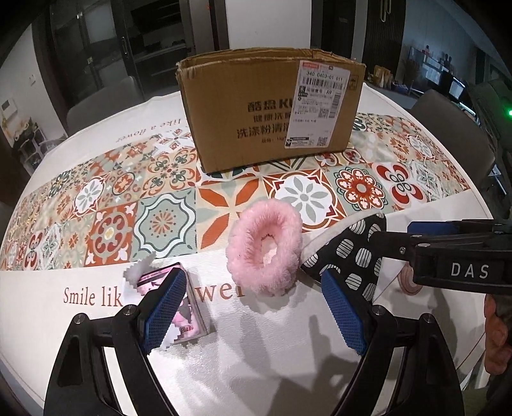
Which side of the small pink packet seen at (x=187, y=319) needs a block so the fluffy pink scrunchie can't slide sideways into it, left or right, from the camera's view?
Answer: right
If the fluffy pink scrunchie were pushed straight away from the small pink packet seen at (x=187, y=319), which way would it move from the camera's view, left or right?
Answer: right
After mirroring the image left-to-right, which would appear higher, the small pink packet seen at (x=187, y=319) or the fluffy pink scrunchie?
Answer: the fluffy pink scrunchie
